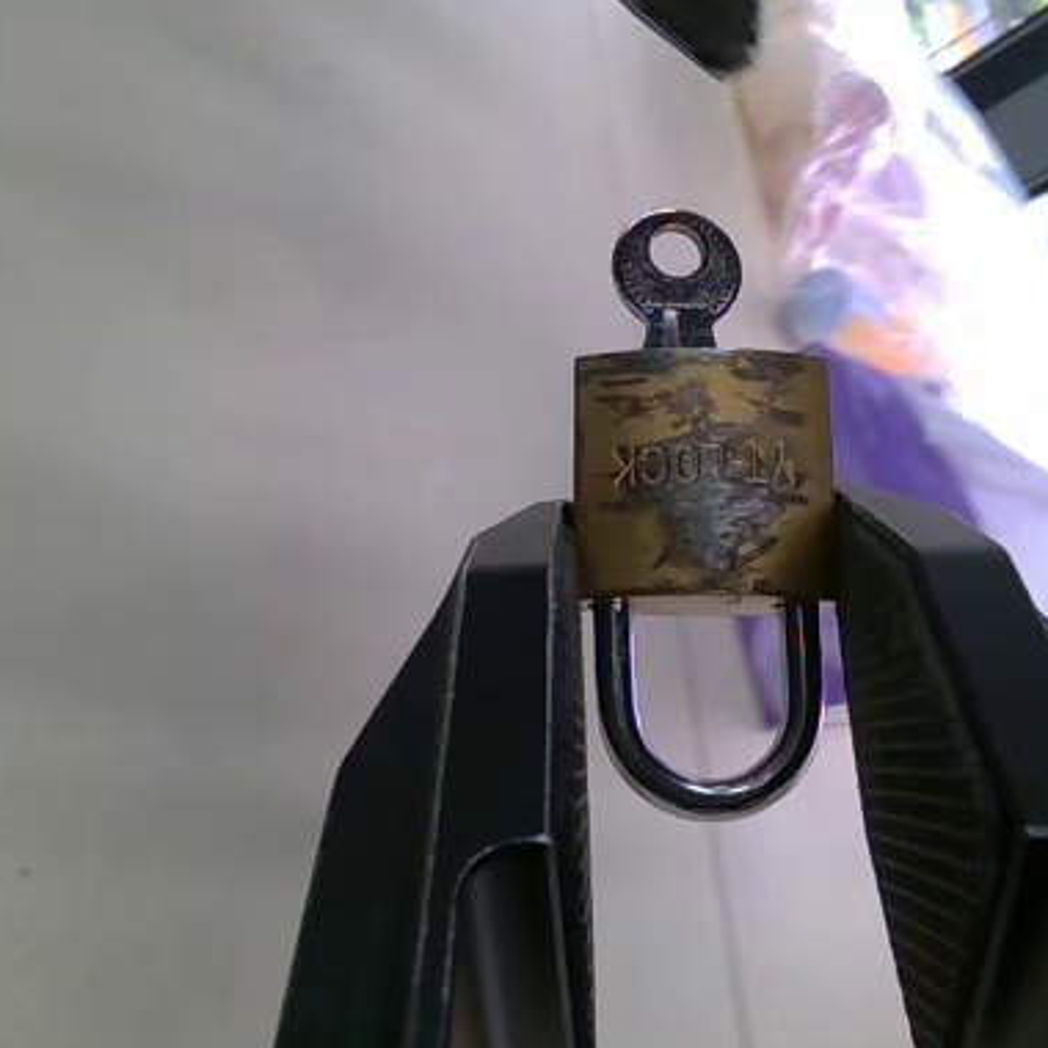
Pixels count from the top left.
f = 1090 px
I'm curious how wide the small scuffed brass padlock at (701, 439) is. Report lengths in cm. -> Around 2.3 centimeters across.
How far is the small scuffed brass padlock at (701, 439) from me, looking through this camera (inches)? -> Looks like 4.0 inches.
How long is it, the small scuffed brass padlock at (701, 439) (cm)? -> Looks like 6.2 centimeters.
